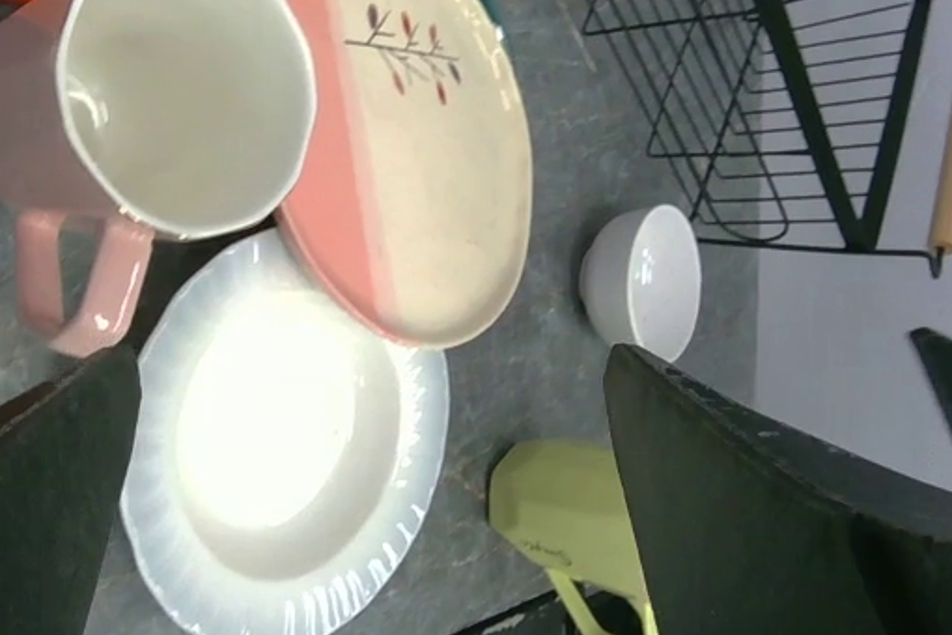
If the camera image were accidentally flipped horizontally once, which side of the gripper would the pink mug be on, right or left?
right

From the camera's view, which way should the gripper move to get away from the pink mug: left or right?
right

